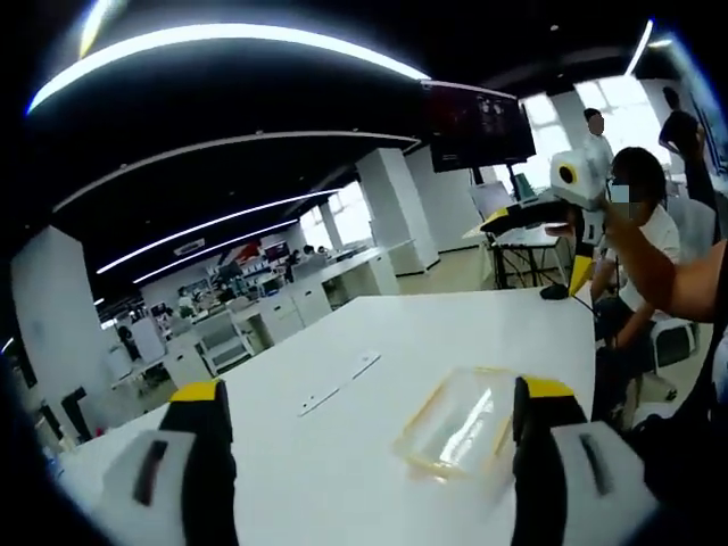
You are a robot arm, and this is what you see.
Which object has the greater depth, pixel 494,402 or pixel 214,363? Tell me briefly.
Pixel 214,363 is further.
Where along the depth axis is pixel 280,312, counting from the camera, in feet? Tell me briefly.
The camera is 7.8 feet from pixel 280,312.
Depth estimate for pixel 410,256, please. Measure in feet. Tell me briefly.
The depth is 14.9 feet.
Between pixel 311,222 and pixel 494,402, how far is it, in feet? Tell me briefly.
Just about 20.6 feet.
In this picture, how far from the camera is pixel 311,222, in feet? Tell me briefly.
About 20.2 feet.
